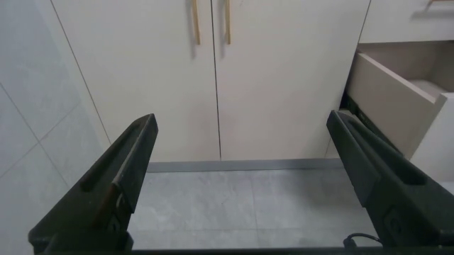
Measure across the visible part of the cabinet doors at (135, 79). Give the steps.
Physical span ≈ 40.0 cm
Edge pixels: (86, 82), (215, 75)
Span in the image = √((215 - 86)² + (82 - 75)²) = 129 px
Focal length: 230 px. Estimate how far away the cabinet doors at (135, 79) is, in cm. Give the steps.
Distance = focal length · physical span / span in the image = 230 · 40.0 / 129 = 71.3 cm
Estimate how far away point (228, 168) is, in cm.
102.2
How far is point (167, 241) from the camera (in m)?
0.795
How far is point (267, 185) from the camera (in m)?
0.961
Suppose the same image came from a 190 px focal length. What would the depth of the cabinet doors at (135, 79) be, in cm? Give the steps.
Distance = focal length · physical span / span in the image = 190 · 40.0 / 129 = 58.9 cm
